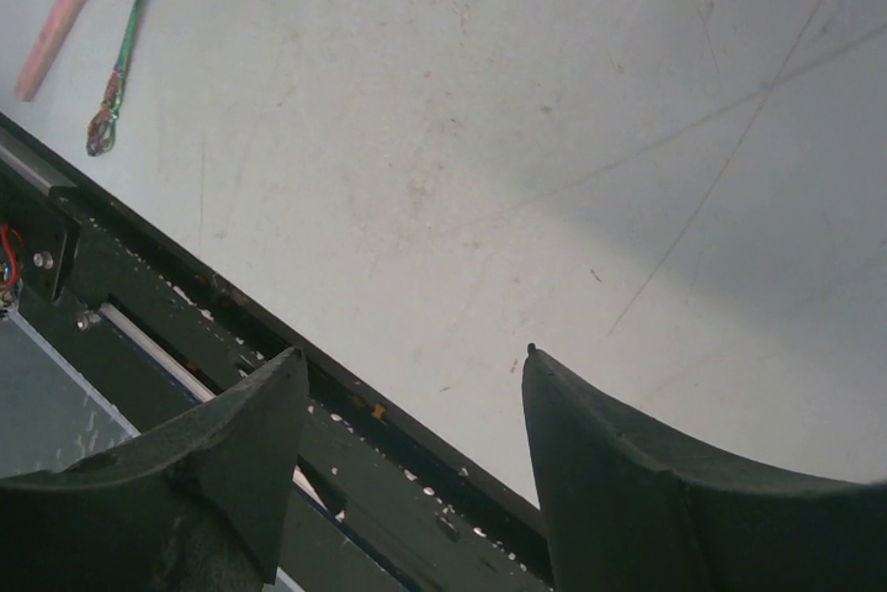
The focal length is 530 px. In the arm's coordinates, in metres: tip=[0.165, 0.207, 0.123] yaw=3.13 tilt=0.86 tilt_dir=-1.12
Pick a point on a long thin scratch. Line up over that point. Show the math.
Long thin scratch: at (717, 178)
Going straight down, the gripper lands at: (526, 302)
Offset right in the image ~ 0.075 m
Offset up in the image ~ 0.055 m
Image right, in the arm's axes = (cos(yaw), sin(yaw)) = (cos(3.13), sin(3.13)) = (-1.000, 0.012)
Image up, in the arm's axes = (-sin(yaw), cos(yaw)) = (-0.012, -1.000)
Move = offset right * image right + offset up * image up = 0.075 * (-1.000, 0.012) + 0.055 * (-0.012, -1.000) = (-0.076, -0.054) m
Target = tip + move = (0.165, 0.207) + (-0.076, -0.054) = (0.089, 0.153) m
Length of the move = sqrt((-0.076)**2 + (-0.054)**2) = 0.093 m
Lined up before moving (within 0.02 m)? 0.093 >= 0.02, so no
